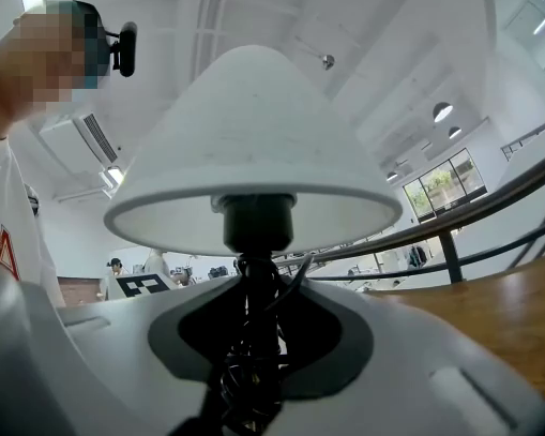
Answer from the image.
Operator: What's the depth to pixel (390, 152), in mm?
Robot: 4663 mm
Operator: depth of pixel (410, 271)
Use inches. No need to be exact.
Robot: 29 in
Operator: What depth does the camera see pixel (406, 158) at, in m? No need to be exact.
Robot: 4.35 m
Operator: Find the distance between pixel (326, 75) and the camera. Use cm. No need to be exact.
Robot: 214 cm
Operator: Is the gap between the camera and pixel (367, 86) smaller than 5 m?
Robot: Yes
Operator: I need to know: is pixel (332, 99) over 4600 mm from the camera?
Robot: No
